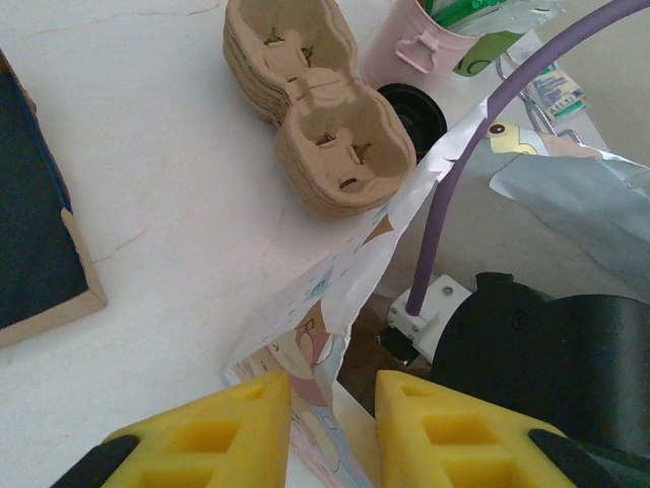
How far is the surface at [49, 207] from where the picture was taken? 11.7 in.
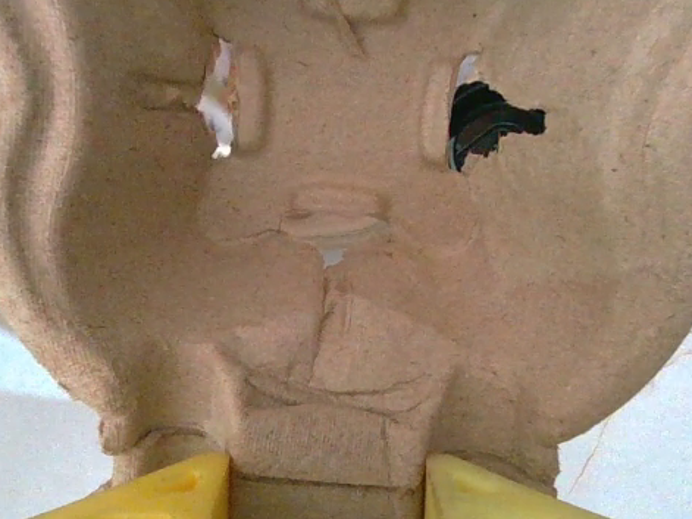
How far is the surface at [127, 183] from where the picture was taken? 3.6 in.
